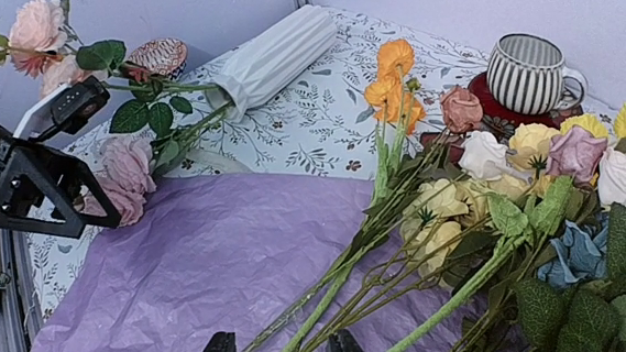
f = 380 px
Is the cream mug closer to the right or left edge of the photo?
1. left 2. right
Answer: 2. right
Were the two exactly the same model, which would appear bigger in this gripper's view, the cream mug or the pink flower seen at (575, 153)?
1. the cream mug 2. the pink flower
Answer: 2. the pink flower
If a grayscale depth render shows close things white and distant things black, which would be whiter, the pink flower seen at (575, 153) or the cream mug?
1. the pink flower 2. the cream mug
Answer: 1. the pink flower
Which edge of the cream mug, left or right as the camera sees it, should a person grab to hold it at the end nearest the gripper?
1. right 2. left
Answer: 2. left
